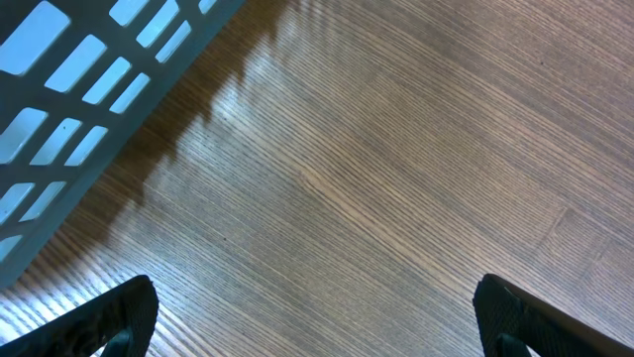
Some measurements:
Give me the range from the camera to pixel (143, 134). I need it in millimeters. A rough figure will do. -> 222
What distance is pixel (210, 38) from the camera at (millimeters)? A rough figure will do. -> 225
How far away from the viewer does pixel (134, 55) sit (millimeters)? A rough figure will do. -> 152
